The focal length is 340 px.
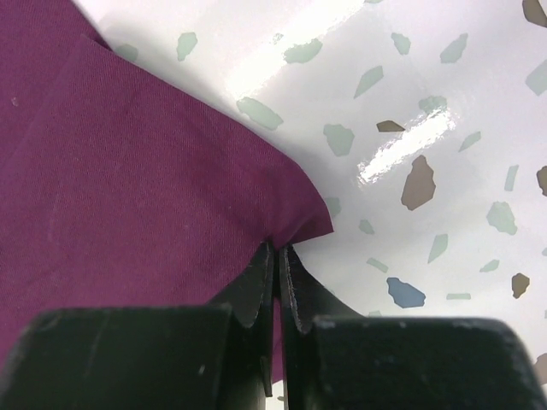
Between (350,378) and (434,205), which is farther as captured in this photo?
(434,205)

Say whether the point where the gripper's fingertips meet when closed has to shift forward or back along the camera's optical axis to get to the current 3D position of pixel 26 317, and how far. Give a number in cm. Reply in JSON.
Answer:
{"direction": "forward", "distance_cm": 2.8}

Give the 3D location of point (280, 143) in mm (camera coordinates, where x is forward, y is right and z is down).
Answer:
(135, 0, -27)

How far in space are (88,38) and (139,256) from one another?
9.2 cm

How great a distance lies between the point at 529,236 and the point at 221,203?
13.0 centimetres

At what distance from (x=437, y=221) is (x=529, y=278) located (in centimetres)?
5.1

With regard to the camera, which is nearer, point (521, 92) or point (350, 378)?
point (350, 378)

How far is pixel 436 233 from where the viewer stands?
143 millimetres

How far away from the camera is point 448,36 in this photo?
0.115 meters

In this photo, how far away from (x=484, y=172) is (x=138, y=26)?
0.472 ft

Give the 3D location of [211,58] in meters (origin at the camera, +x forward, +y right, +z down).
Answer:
(0.126, -0.026, -0.057)

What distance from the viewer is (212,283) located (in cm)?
15.8

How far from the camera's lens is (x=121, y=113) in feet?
0.443

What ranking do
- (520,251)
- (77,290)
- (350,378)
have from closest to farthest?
(350,378)
(520,251)
(77,290)

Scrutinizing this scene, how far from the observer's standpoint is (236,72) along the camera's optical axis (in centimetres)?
12.7

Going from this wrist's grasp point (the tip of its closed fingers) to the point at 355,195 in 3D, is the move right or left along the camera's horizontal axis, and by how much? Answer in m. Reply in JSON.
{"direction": "right", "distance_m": 0.033}

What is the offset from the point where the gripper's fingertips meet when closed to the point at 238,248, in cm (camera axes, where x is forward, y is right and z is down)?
(0.1, -1.8, -0.1)

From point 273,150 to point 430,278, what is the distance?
3.58 inches

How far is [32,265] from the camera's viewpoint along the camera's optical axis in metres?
0.164

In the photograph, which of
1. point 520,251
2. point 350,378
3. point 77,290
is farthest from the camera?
point 77,290

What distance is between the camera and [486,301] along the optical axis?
15.2 cm

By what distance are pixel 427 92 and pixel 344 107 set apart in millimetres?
31

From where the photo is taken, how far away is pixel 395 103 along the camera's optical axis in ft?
0.411

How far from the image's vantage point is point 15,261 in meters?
0.165

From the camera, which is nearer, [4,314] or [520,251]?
[520,251]

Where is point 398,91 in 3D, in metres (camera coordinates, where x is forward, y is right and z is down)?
(0.124, 0.044, -0.044)

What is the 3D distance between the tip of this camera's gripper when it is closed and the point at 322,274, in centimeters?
2.5
